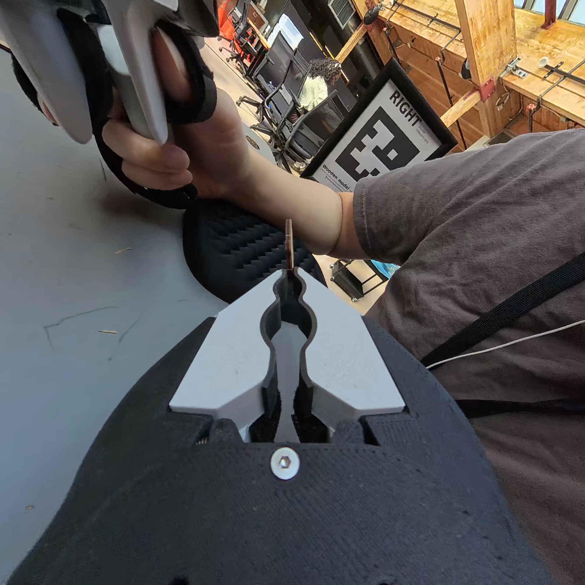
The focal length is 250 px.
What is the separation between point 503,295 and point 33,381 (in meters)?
0.302

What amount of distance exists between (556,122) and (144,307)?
6392 millimetres

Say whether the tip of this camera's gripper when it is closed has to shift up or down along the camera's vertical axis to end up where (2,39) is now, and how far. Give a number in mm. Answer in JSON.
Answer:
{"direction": "up", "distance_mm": 170}

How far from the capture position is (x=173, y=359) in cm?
7.8

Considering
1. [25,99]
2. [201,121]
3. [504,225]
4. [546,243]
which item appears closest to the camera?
[201,121]

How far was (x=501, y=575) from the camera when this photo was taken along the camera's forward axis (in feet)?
0.123

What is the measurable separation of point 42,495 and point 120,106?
184mm

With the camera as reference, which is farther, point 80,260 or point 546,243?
point 546,243

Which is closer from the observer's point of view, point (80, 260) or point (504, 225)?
point (80, 260)

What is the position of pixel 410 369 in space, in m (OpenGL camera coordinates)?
(0.036, -0.023, -0.074)

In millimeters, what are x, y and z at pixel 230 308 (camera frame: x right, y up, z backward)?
(-25, -7, -100)

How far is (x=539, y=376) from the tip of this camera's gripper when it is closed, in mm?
195

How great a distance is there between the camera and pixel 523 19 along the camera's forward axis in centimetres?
399.3

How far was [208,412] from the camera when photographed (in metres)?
0.064

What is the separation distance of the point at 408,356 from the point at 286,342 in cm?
15.1

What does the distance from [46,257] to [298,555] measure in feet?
0.534

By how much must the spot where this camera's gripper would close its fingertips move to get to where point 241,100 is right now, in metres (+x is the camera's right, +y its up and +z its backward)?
(-0.744, 2.810, -3.450)

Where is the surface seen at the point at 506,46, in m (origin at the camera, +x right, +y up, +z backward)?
(3.305, 3.789, -3.784)

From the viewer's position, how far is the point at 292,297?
221 mm

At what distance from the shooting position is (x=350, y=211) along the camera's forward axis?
0.347 metres

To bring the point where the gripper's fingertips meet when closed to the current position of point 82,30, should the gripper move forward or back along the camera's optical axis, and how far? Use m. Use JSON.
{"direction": "back", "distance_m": 0.048}

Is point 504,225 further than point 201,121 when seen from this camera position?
Yes

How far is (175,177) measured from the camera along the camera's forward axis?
16.1 centimetres

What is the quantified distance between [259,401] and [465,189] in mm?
311

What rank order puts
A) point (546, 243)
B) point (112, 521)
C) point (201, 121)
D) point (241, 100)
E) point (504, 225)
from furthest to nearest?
point (241, 100)
point (504, 225)
point (546, 243)
point (201, 121)
point (112, 521)

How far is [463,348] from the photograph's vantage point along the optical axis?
8.40 inches

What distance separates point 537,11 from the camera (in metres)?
3.965
